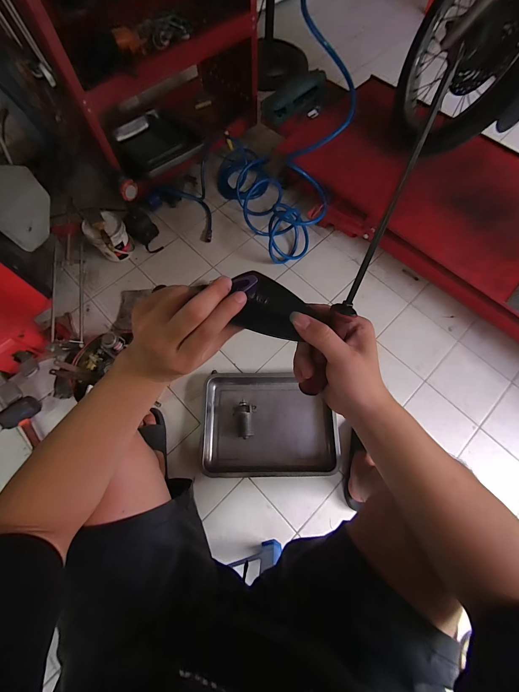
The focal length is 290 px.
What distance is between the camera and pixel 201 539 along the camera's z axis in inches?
18.97

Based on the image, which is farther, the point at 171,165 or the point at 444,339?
the point at 171,165

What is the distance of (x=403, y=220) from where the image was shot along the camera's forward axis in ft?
3.148

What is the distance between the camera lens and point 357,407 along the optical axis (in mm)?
279

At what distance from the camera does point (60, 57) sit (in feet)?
2.320

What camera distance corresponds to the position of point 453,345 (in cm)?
95.4

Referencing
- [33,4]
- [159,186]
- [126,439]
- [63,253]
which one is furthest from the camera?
[159,186]

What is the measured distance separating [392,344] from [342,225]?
441 mm

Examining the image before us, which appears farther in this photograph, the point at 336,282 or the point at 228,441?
the point at 336,282

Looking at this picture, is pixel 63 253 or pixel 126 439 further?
pixel 63 253

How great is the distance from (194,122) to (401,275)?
1067mm

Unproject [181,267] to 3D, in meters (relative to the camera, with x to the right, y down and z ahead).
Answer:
(-0.294, -0.295, 1.085)

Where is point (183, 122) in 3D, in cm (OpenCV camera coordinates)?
(-31.8, -93.7, 121.2)

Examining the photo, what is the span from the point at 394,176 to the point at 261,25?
1064mm

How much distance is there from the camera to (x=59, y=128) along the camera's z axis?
43.32 inches

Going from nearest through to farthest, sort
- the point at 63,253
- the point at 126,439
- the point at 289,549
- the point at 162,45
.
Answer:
1. the point at 126,439
2. the point at 289,549
3. the point at 162,45
4. the point at 63,253

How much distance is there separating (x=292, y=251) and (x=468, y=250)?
552mm

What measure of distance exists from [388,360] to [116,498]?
2.770ft

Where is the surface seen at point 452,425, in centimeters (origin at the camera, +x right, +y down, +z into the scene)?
(58.1, 24.0, 87.1)

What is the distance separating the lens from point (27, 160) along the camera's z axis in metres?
1.148

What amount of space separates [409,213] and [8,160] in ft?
3.755

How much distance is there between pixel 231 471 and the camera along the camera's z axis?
2.672 feet

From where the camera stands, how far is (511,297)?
840 mm
